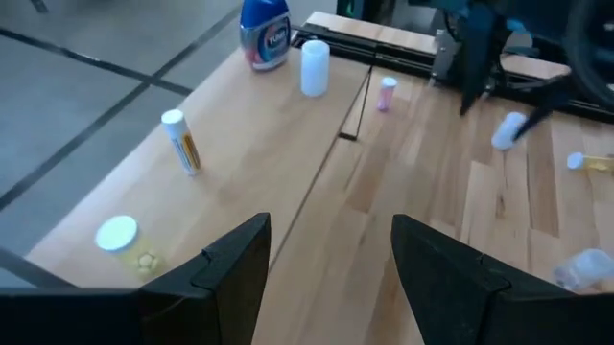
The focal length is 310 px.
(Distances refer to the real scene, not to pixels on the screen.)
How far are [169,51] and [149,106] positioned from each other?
23.89 inches

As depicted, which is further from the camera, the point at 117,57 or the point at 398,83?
the point at 117,57

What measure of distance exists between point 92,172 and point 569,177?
5.939 feet

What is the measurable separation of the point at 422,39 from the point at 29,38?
2863 millimetres

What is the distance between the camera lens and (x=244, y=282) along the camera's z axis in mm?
72

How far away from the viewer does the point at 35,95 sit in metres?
1.88

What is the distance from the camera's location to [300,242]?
0.43 metres

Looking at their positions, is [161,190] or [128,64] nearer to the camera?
[161,190]

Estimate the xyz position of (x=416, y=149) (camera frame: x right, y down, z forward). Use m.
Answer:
(0.190, -0.046, 0.546)

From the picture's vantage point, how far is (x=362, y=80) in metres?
0.42

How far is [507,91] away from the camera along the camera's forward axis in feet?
2.04

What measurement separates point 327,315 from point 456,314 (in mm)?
337

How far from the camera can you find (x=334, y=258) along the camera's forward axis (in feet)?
1.38

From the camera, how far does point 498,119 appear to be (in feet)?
1.96

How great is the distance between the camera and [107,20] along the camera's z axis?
96.58 inches

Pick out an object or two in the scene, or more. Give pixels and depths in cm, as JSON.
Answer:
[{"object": "yellow-labelled vial", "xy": [180, 142], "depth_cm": 27.9}, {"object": "blue bottle", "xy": [264, 34], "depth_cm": 38.6}, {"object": "white bottle", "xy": [315, 66], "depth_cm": 36.2}]

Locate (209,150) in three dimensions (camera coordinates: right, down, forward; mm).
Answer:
(-108, -26, 338)

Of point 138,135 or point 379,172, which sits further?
point 138,135
